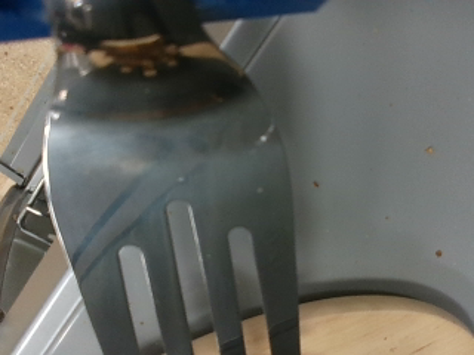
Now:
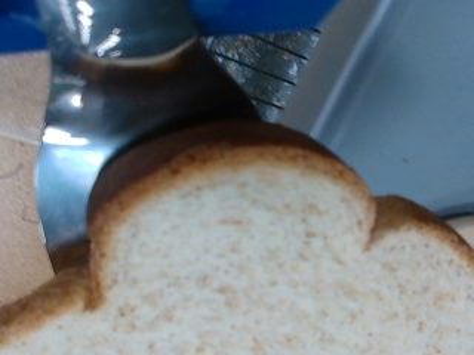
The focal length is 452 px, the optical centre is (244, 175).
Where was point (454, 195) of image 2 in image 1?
[387, 263]
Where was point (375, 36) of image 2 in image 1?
out of view
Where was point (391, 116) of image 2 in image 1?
[298, 106]
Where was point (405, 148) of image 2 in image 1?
[316, 165]
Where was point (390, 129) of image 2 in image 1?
[295, 127]
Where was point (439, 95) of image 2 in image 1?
[371, 93]
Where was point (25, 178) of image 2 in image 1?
out of view
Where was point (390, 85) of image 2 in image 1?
[298, 54]
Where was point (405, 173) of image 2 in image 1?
[314, 206]
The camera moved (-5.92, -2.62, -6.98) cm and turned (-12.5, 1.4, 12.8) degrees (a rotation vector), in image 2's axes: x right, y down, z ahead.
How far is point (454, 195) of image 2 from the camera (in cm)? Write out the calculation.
Same point in image 1: (387, 263)
Lens distortion: small
With the camera's turn undone = (387, 263) rotated by (12.5, -1.4, -12.8) degrees = (378, 132)
Parallax in x = 378 - 454 = -76 px
Pixels from centre = 378 - 244 = 134 px
Depth = (focal length * move right - pixels from centre * move ahead) / parallax = (452 * (-5.92) - 134 * (-6.98)) / (-76) = (-2675.84 - (-935.32)) / (-76) = -1740.52 / (-76) = 22.9 cm
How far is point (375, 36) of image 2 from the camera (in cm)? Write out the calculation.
Same point in image 1: out of view, so can't triangulate
Depth by eye ~ 17.8 cm
